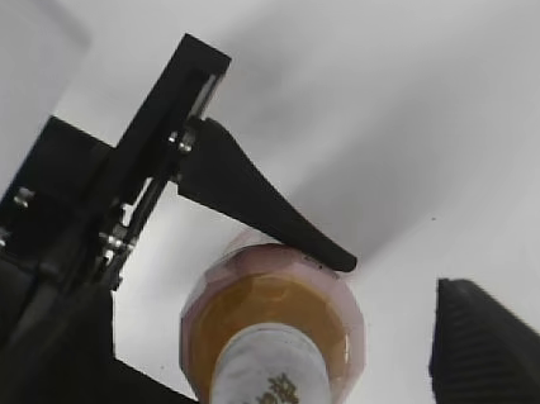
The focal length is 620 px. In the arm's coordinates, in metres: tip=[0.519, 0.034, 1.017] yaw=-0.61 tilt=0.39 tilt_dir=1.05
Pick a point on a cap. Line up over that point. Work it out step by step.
Cap: pixel (268, 397)
Going straight down, the gripper lands at: (282, 269)
Error right in the image ≈ -0.003 m
Error up in the image ≈ -0.023 m
Image right, in the arm's axes = (cos(yaw), sin(yaw)) = (cos(-0.61), sin(-0.61)) = (0.820, -0.573)
Image up, in the arm's axes = (-sin(yaw), cos(yaw)) = (0.573, 0.820)
Move = error right * image right + error up * image up = -0.003 * (0.820, -0.573) + (-0.023) * (0.573, 0.820) = (-0.016, -0.017) m
New position = tip + move = (0.519, 0.034) + (-0.016, -0.017) = (0.503, 0.017) m
Length of the move = sqrt((-0.016)^2 + (-0.017)^2) = 0.023 m
Lined up already (within 0.02 m)? 0.023 >= 0.02, so no
